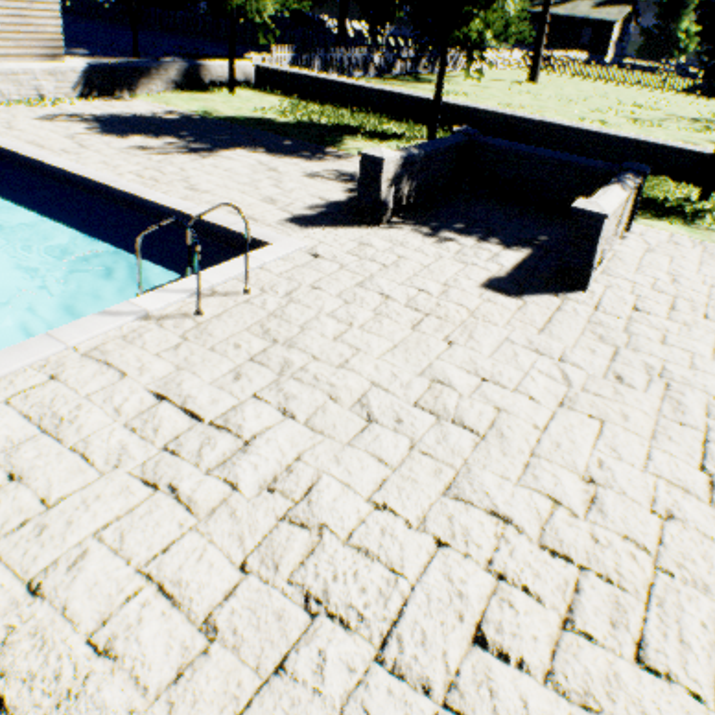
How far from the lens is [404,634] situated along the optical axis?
3370 mm

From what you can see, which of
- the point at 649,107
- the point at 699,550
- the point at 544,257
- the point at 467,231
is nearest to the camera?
the point at 699,550

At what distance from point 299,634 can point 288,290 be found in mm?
3964

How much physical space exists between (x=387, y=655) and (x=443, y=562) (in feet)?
2.19

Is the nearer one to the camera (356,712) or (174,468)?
(356,712)

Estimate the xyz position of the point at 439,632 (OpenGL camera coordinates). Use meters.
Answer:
(0.45, -1.43, -3.39)

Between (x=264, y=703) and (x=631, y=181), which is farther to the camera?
(x=631, y=181)

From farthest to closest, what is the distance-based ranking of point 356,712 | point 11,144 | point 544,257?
1. point 11,144
2. point 544,257
3. point 356,712

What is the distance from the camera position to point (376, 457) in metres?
4.47

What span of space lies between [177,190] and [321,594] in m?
7.34

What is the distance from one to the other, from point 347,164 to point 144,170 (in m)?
3.86

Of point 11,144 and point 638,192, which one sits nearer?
point 638,192

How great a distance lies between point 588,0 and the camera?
56.1 meters

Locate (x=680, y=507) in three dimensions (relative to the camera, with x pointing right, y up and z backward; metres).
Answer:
(2.32, -1.03, -4.30)

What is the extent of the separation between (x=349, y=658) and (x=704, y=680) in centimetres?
186

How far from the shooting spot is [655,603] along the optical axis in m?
3.64

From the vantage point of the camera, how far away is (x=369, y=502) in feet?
13.5

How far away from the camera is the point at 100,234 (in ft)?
31.8

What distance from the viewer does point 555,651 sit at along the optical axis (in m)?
3.35

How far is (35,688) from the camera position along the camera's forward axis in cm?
303

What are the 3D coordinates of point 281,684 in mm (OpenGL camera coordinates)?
(-349, -1519, -3121)

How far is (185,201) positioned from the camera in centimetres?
861

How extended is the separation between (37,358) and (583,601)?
4.42 m
